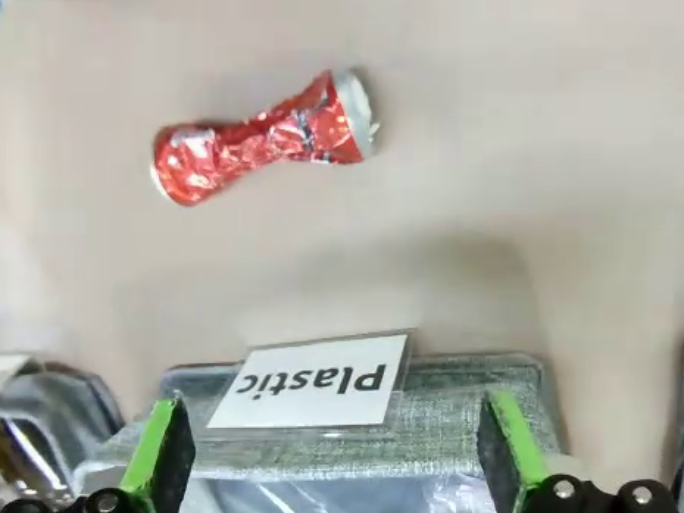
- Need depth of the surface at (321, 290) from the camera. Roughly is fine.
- approx. 33 cm
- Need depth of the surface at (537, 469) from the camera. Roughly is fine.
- approx. 10 cm
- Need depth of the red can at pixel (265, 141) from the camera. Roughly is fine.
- approx. 27 cm
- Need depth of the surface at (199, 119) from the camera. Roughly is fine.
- approx. 33 cm
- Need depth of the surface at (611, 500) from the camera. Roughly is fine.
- approx. 9 cm
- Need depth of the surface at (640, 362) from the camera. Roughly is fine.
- approx. 27 cm
